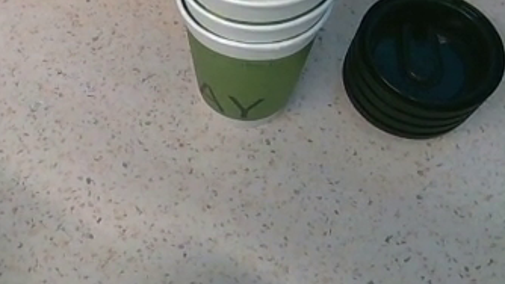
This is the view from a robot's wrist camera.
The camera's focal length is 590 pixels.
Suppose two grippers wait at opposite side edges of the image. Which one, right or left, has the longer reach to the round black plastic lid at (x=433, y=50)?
left
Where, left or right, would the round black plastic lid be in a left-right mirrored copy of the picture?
left
